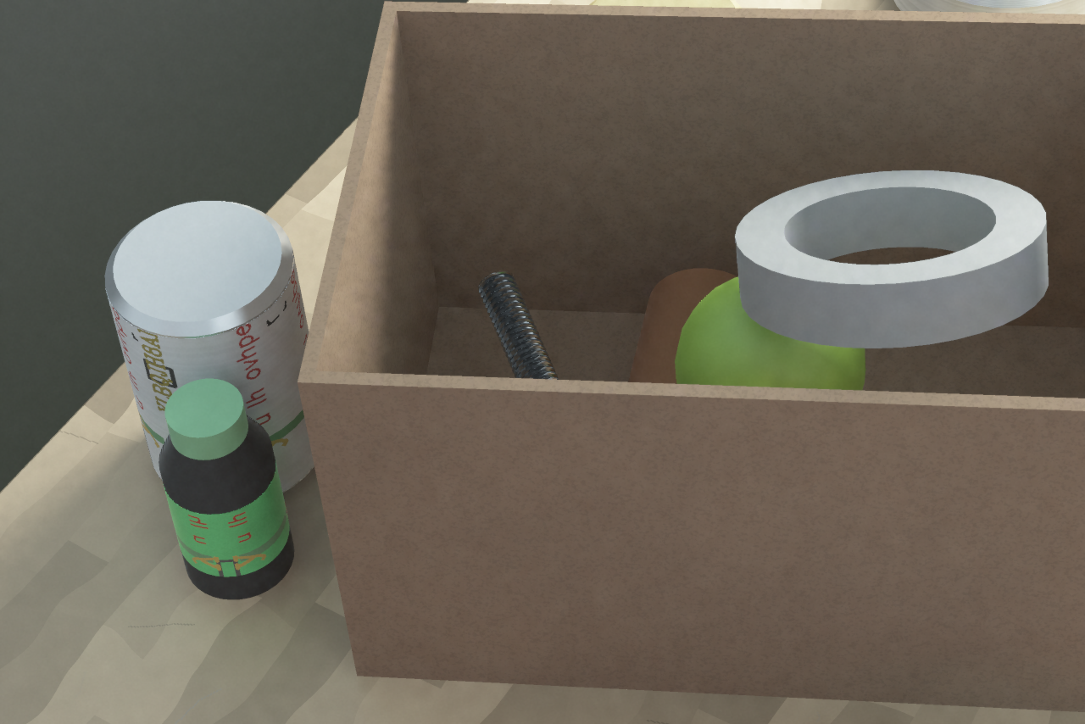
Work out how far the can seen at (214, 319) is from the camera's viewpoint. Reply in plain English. Depth: 42.5 inches.
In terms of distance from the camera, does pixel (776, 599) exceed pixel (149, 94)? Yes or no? No.
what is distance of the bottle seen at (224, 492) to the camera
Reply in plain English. 42.6 inches, roughly.
